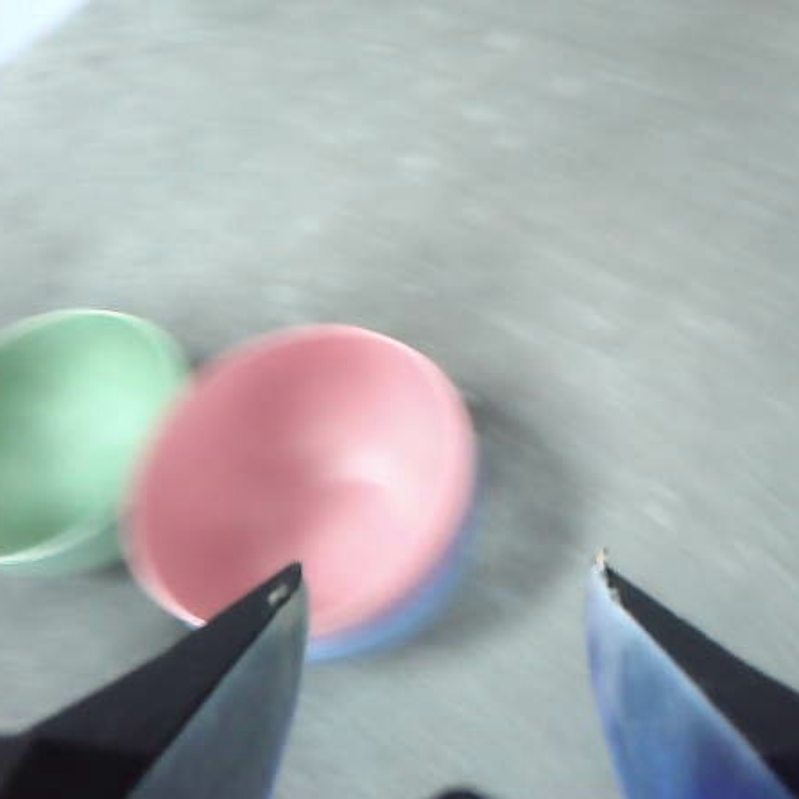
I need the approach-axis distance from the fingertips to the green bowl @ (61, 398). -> about 0.351 m
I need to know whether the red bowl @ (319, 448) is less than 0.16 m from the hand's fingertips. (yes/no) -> no
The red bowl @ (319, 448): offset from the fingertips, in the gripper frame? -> 0.068 m left, 0.091 m down and 0.286 m forward
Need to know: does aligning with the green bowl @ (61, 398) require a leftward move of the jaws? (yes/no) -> yes
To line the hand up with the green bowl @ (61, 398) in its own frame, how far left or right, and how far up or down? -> 0.229 m left and 0.086 m down
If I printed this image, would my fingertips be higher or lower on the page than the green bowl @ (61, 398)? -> lower
